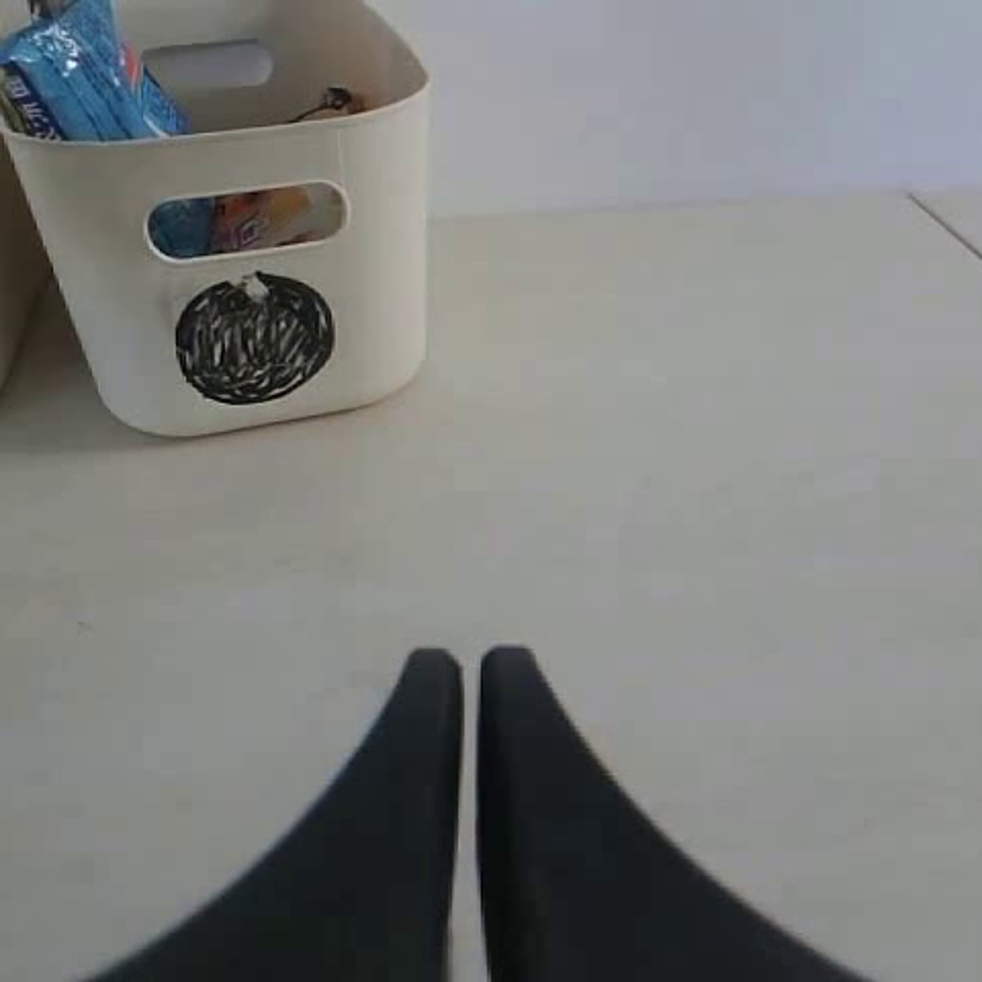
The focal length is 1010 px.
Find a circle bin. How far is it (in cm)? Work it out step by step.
Position in the image: (311, 328)
Edges: (35, 217), (424, 217)
Apparent size = 424 - 35 = 389 px
Real size ~ 15.7 cm
Depth = focal length * real size / apparent size = 1010 * 15.7 / 389 = 40.8 cm
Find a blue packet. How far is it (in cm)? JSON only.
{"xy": [74, 82], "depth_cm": 41.8}
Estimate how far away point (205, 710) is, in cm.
34.2
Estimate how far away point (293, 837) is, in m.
0.077
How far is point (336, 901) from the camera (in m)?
0.068
